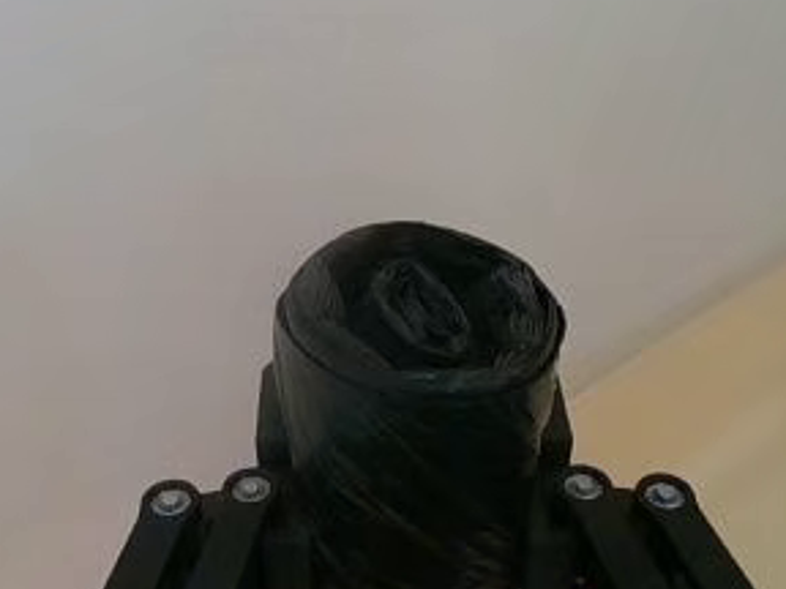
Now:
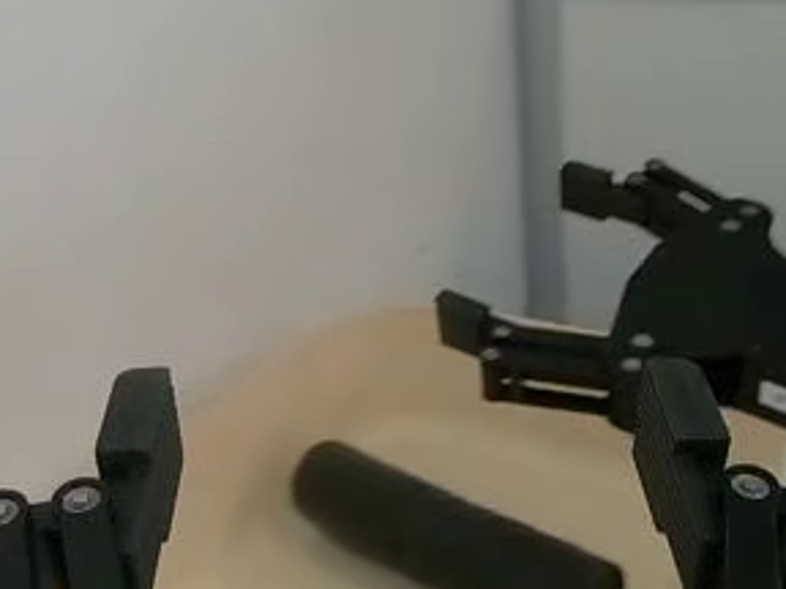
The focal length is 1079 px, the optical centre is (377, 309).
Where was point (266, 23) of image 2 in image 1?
out of view
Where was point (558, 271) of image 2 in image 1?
out of view
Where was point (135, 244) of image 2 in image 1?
[712, 126]
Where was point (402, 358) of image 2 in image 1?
out of view
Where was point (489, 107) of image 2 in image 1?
out of view
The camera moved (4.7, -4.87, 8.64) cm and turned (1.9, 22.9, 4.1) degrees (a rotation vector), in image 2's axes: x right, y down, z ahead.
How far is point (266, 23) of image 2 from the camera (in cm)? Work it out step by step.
In image 1: out of view, so can't triangulate
Depth by eye: about 50.8 cm
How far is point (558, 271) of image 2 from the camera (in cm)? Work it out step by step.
In image 1: out of view, so can't triangulate
Depth by eye: about 78.0 cm
